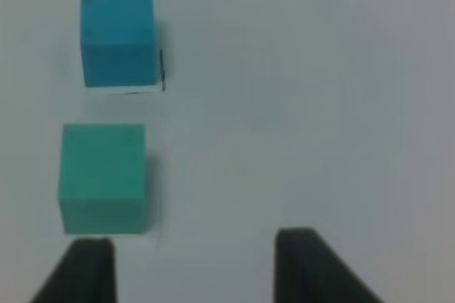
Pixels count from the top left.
Moving the gripper left: does that take it toward the blue cube at (118, 37)?
(A) Yes
(B) No
(A) Yes
Does the teal-green cube at (102, 183) need to be pushed right or left to be horizontally centred in the photo?
(A) left
(B) right
(B) right
To place the blue cube at (118, 37) at the teal-green cube at (102, 183), would a person move it down or up in the picture?
(A) down
(B) up
(A) down
